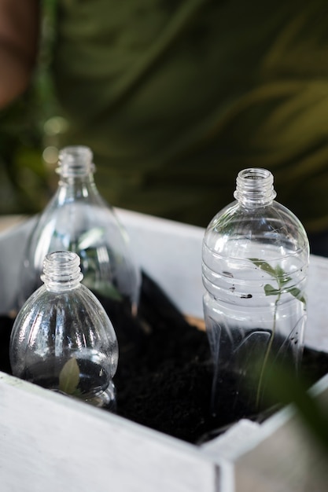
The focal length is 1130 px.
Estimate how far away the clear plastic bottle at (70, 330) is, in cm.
87.4
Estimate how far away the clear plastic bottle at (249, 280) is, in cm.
93.8
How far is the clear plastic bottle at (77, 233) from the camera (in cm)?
107.5
